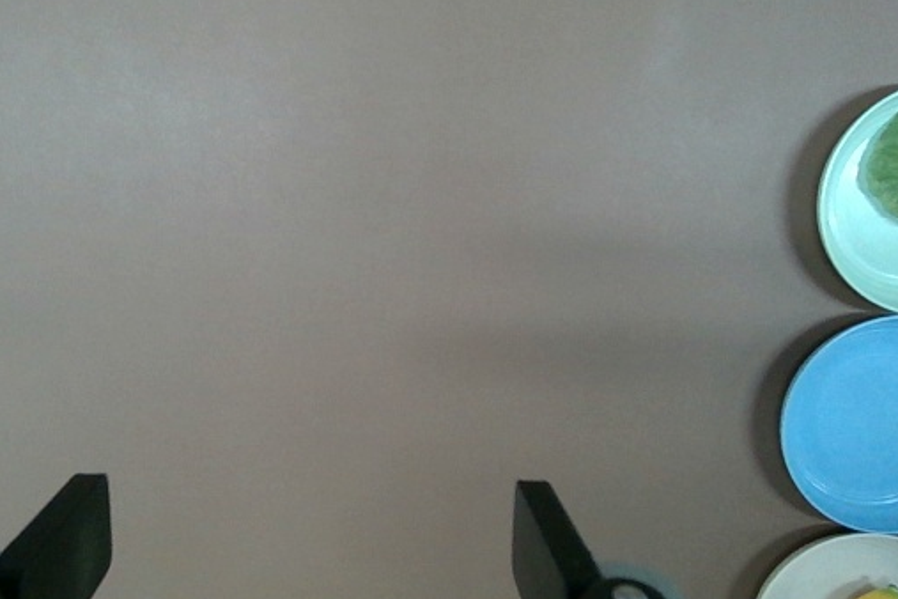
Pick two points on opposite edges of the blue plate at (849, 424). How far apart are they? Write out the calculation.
True size ≈ 18.1 cm
Edge pixels: (849, 328), (849, 527)
Size in pixels = 527 − 328 = 199 px
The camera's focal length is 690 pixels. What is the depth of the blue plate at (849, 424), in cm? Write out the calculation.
Depth = focal length × true size ÷ size in pixels = 690 × 18.1 ÷ 199 = 62.8 cm
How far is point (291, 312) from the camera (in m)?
0.61
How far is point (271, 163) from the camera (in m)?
0.60
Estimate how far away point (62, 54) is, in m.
0.59
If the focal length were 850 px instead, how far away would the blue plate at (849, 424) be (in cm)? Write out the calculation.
Depth = focal length × true size ÷ size in pixels = 850 × 18.1 ÷ 199 = 77.3 cm
